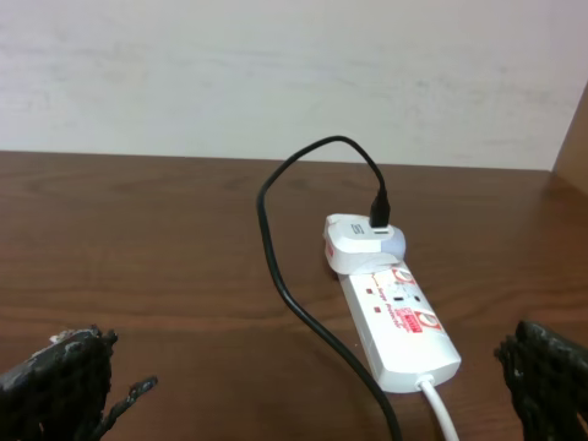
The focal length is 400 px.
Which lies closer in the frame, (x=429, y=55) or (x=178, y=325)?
(x=178, y=325)

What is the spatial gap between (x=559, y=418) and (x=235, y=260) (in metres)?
0.34

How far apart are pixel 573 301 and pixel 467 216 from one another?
16.7 cm

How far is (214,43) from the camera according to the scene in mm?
530

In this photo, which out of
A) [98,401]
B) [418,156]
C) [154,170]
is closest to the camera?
[98,401]

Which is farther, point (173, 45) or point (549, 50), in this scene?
point (549, 50)

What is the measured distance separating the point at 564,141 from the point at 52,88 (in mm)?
805

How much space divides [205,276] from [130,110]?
1.031 ft

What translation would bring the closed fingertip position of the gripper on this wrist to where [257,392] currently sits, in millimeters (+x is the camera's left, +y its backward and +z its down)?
(26, -179, 84)

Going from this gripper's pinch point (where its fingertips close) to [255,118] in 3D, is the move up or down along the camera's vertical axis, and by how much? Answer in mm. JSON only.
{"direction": "up", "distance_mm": 186}

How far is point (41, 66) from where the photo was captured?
516mm

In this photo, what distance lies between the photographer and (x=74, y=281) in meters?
0.35

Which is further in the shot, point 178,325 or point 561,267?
point 561,267

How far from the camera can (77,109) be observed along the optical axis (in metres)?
0.55

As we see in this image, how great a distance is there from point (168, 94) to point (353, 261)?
0.37 metres

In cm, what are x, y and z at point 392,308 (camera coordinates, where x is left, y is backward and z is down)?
(-8.0, -32.1, 7.1)

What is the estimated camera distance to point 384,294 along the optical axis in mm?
333

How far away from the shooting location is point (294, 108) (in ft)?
1.94

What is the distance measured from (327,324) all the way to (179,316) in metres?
0.12

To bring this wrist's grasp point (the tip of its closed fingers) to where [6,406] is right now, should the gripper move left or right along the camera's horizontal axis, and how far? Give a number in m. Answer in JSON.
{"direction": "left", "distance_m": 0.049}

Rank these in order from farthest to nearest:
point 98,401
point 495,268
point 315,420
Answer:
point 495,268, point 315,420, point 98,401

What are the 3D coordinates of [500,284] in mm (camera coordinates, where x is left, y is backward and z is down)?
(-212, -404, 66)

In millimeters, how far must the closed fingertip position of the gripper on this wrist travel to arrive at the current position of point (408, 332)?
227

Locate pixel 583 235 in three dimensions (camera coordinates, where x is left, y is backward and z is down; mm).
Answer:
(-375, -505, 20)

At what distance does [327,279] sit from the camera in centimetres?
38.5

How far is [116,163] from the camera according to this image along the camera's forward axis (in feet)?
1.87

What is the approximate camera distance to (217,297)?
35.1cm
